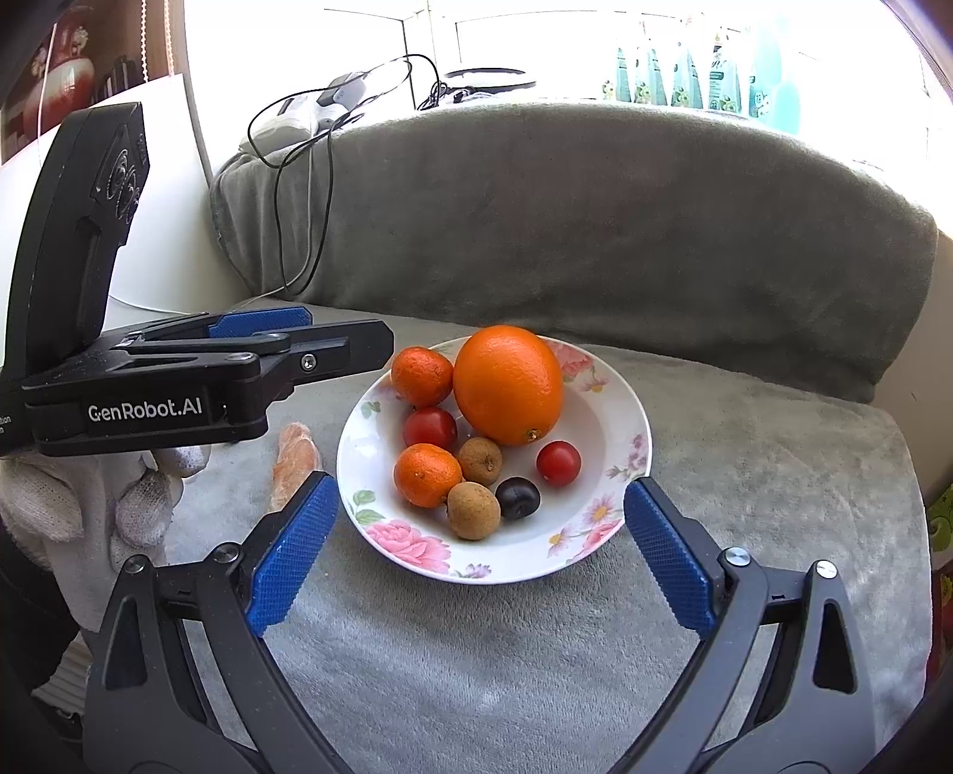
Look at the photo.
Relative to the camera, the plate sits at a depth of 212 mm.
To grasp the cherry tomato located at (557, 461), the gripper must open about 24 mm.
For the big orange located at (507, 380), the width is 62 mm.
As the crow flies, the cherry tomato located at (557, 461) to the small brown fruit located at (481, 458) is 41 mm.
